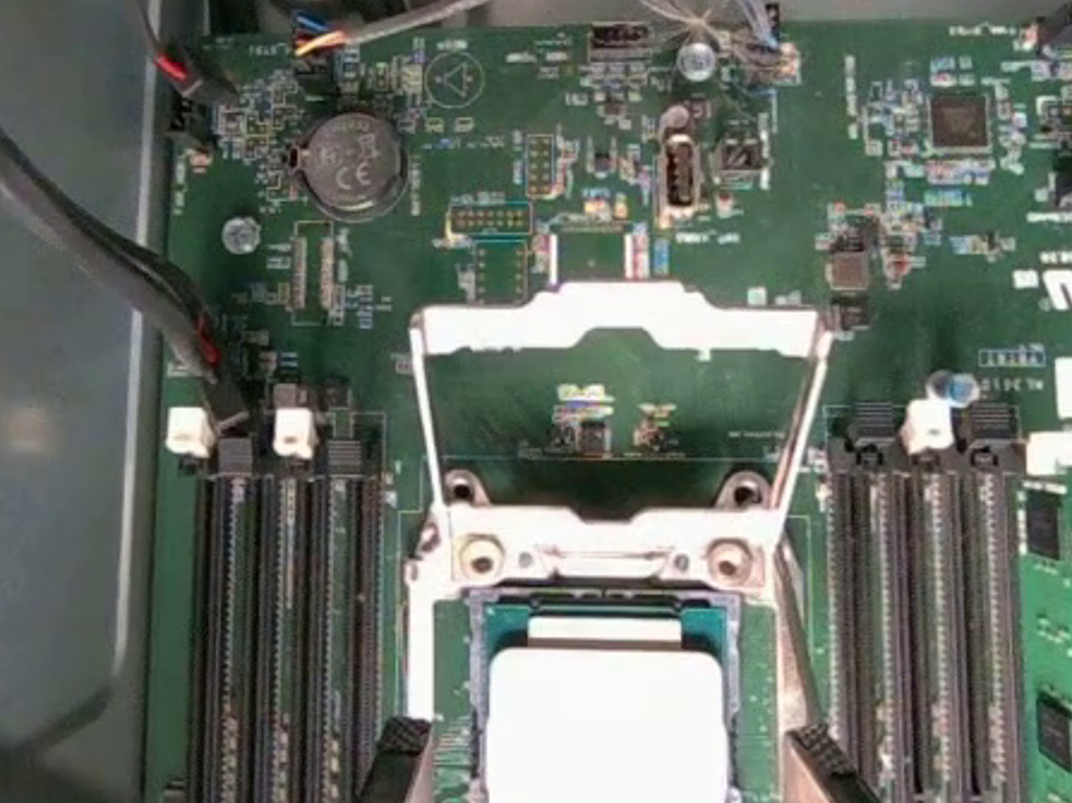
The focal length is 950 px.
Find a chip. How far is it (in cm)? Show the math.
Position in the image: (1056, 722)
Opposite edges: (1056, 701), (1056, 763)
Apparent size = 763 - 701 = 62 px
Actual size ≈ 1.1 cm
Distance = focal length · actual size / apparent size = 950 · 1.1 / 62 = 16.9 cm
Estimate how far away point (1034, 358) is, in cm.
18.2
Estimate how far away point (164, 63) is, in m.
0.17
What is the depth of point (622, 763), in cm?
17.1
